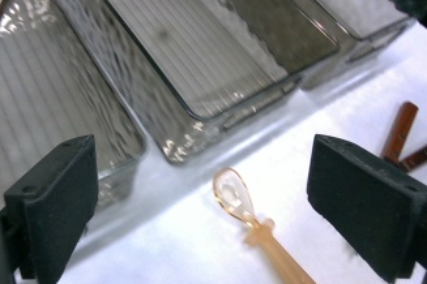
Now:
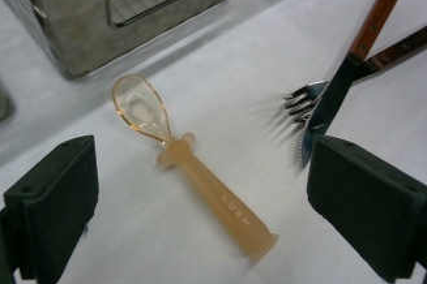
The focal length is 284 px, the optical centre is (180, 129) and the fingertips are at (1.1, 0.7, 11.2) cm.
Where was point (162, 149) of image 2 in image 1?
[248, 230]
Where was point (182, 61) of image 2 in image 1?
[256, 154]
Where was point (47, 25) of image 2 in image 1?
[184, 132]
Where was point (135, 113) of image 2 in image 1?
[224, 197]
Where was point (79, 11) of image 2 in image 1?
[210, 126]
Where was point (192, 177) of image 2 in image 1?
[274, 258]
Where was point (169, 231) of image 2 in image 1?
out of view
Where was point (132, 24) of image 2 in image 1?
[230, 127]
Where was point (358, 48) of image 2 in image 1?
[391, 153]
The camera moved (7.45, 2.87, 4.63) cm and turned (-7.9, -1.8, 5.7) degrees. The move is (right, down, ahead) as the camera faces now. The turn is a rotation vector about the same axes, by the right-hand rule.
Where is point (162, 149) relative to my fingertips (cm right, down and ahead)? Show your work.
In image 1: (248, 230)
Lens distortion: small
Corrected for the turn = (248, 230) rotated by (7.9, 1.8, -5.7) degrees = (262, 181)
Disparity in x = 262 - 162 = 100 px
Pixels from centre = 262 - 180 = 82 px
Depth = (focal length * move right - pixels from centre * move ahead) / disparity = (284 * 7.45 - 82 * 4.63) / 100 = (2115.8 - 379.66) / 100 = 1736.14 / 100 = 17.4 cm
Right of the camera = (x - centre x) * depth / focal length = (162 - 180) * 17.4 / 284 = -1.1 cm
Down from the camera = (y - centre y) * depth / focal length = (149 - 129) * 17.4 / 284 = 1.2 cm
Offset = (right, down, depth) - fingertips = (-1.1, 1.2, 17.4) - (1.1, 0.7, 11.2) = (-2.2, 0.5, 6.2) cm
If I closed now, would that point be between the fingertips? no
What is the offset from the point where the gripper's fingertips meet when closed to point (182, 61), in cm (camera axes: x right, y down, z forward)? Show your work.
In image 1: (256, 154)
Lens distortion: small
Corrected for the turn = (256, 154) rotated by (7.9, 1.8, -5.7) degrees = (266, 107)
Disparity in x = 266 - 182 = 84 px
Pixels from centre = 266 - 180 = 86 px
Depth = (focal length * move right - pixels from centre * move ahead) / disparity = (284 * 7.45 - 86 * 4.63) / 84 = (2115.8 - 398.18) / 84 = 1717.62 / 84 = 20.4 cm
Right of the camera = (x - centre x) * depth / focal length = (182 - 180) * 20.4 / 284 = 0.1 cm
Down from the camera = (y - centre y) * depth / focal length = (61 - 129) * 20.4 / 284 = -4.9 cm
Offset = (right, down, depth) - fingertips = (0.1, -4.9, 20.4) - (1.1, 0.7, 11.2) = (-1.0, -5.6, 9.2) cm
If I closed now, would that point be between the fingertips? no
